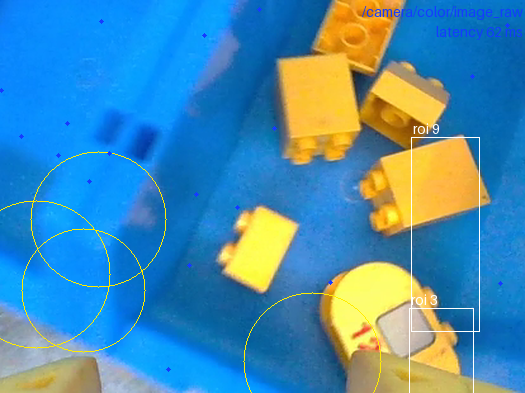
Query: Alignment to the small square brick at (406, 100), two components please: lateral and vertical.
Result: 8.2 centimetres to the right, 1.5 centimetres up
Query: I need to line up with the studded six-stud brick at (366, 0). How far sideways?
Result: 7.2 centimetres to the right
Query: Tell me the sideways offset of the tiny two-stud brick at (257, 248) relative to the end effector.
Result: 1.5 centimetres to the right
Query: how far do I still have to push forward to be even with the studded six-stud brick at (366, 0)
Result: 18.9 centimetres
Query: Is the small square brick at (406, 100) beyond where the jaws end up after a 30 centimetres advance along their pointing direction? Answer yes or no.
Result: no
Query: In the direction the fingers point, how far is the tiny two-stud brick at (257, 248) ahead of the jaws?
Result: 10.7 centimetres
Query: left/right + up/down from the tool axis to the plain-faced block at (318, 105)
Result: 4.4 centimetres to the right, 1.2 centimetres up
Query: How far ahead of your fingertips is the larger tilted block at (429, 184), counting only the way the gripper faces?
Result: 12.2 centimetres
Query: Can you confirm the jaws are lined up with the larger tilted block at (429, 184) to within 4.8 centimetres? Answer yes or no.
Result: no
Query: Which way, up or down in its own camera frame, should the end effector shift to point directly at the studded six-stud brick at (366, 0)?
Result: up
